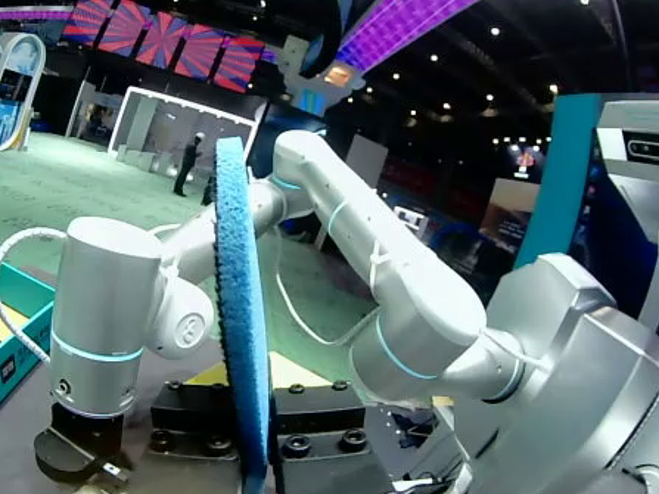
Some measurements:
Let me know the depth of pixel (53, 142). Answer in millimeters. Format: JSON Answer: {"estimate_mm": 4908}
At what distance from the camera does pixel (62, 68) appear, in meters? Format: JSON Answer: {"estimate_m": 4.290}
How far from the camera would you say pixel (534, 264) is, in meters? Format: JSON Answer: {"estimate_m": 0.473}
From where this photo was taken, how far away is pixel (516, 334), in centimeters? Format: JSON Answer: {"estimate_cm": 44.6}
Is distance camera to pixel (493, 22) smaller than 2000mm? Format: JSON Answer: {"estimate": false}
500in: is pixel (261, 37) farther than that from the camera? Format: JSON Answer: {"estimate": false}
